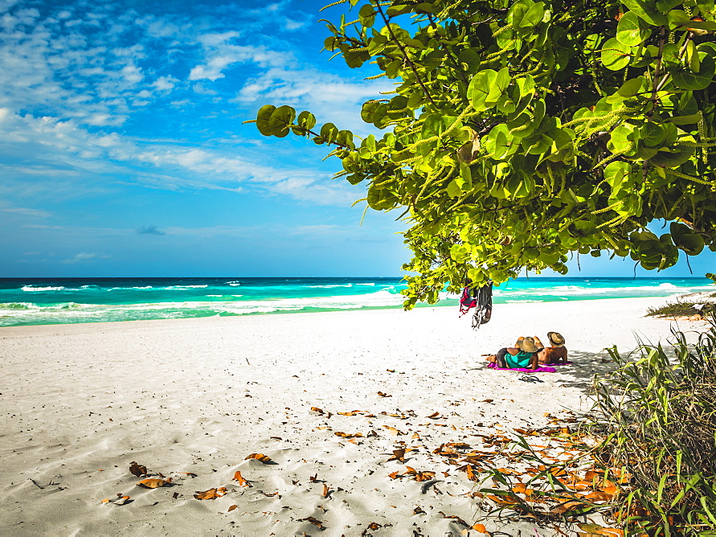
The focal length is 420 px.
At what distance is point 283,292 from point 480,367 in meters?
47.4

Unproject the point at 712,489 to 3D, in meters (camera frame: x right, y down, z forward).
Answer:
(2.24, 1.40, 2.71)

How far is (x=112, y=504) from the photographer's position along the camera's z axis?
3357 mm

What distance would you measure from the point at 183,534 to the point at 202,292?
168 feet

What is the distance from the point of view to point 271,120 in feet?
6.68

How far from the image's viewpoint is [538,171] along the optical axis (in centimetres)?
211

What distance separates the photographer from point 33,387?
731 cm

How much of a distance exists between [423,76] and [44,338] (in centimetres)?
1641

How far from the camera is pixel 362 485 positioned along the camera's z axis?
12.1 feet

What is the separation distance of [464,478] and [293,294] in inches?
1855

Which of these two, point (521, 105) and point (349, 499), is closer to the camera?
point (521, 105)

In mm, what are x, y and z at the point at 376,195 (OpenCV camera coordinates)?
(104, -413, 2392)

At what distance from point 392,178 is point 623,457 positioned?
2.69 meters

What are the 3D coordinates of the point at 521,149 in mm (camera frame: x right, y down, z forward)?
(623, -454, 1613)

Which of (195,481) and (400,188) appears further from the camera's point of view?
(195,481)

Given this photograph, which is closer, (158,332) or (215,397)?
(215,397)

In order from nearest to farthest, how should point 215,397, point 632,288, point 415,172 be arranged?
point 415,172, point 215,397, point 632,288

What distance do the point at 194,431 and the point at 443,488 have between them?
10.2 ft

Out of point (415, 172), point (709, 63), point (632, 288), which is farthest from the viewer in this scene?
point (632, 288)

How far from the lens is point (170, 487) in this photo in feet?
11.9

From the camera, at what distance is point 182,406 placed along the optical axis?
6.12 meters

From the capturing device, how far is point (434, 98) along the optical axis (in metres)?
2.11

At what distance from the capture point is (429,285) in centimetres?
640
